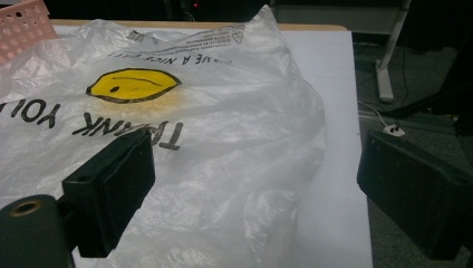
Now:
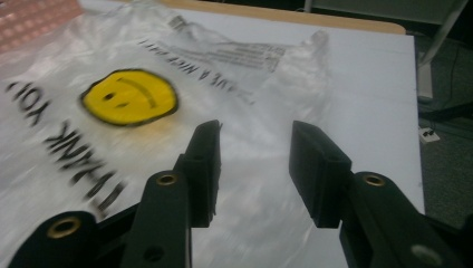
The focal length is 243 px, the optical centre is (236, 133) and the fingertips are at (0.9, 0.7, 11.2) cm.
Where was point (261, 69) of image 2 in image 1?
[230, 45]
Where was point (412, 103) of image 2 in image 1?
[351, 78]
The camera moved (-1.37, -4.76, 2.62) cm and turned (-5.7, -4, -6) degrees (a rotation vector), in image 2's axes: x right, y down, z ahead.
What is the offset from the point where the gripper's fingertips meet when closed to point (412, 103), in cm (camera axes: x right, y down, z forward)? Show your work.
Same point in image 1: (351, 78)
Lens distortion: small
Corrected for the turn = (351, 78) rotated by (5.7, 4, 6) degrees = (383, 64)
Parallax in y = 64 − 103 = -39 px
Pixels from centre = 64 − 133 = -69 px
Depth = (focal length × move down − pixels from centre × move ahead) / parallax = (243 × (-4.76) − (-69) × 2.62) / (-39) = (-1156.68 − (-180.78)) / (-39) = -975.9 / (-39) = 25.0 cm
Right of the camera ≈ 18.3 cm
Down from the camera ≈ -3.2 cm
From the fingertips = (right, down, depth) − fingertips = (18.3, -3.2, 25.0) − (0.9, 0.7, 11.2) = (17.4, -3.9, 13.8) cm
Between the fingers? no
